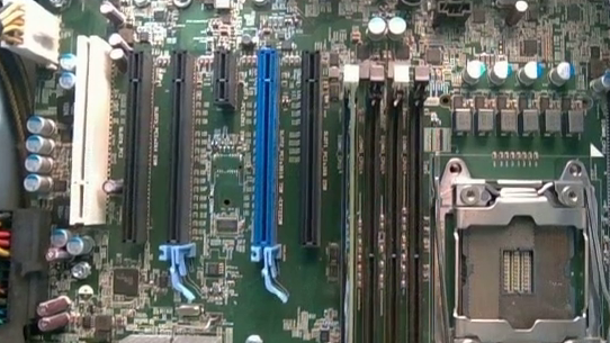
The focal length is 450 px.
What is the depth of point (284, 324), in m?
0.207
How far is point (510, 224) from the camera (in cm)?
20.4
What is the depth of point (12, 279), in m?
0.188
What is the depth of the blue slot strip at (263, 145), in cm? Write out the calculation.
True size ~ 11.1 cm
Edges: (260, 48), (270, 292)
Size in the image = sqrt((270 - 260)**2 + (292 - 48)**2) = 244 px
Distance = focal length * true size / size in the image = 450 * 11.1 / 244 = 20.5 cm
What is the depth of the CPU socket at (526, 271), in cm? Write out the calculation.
True size ~ 7.9 cm
Edges: (432, 270), (602, 273)
Size in the image = sqrt((602 - 432)**2 + (273 - 270)**2) = 170 px
Distance = focal length * true size / size in the image = 450 * 7.9 / 170 = 20.9 cm
